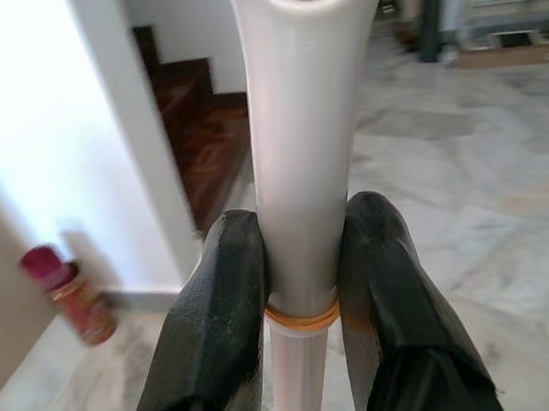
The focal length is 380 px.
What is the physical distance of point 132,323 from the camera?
105.8 centimetres

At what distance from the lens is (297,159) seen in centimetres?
7.1

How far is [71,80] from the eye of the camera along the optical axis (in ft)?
2.28

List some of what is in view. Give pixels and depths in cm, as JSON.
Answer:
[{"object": "white broom handle", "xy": [298, 160], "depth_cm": 7.1}]

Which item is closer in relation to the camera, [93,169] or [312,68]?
[312,68]

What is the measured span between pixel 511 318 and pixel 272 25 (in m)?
1.06

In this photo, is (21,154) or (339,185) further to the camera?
(21,154)

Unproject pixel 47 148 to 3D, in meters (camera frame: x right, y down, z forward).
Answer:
(-0.482, -0.122, 0.800)

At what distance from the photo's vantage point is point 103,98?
2.324 feet

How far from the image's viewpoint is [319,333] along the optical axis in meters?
0.11

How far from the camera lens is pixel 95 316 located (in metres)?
0.98

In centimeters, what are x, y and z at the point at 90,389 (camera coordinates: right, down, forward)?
(-44.9, 44.8, 91.8)

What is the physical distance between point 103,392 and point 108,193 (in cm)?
48.2

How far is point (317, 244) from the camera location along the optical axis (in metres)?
0.08

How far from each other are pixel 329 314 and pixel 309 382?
38mm

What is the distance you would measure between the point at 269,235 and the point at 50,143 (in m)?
0.86

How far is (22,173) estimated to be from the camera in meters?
0.85

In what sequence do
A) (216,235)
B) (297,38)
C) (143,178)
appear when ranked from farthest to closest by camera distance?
1. (143,178)
2. (216,235)
3. (297,38)
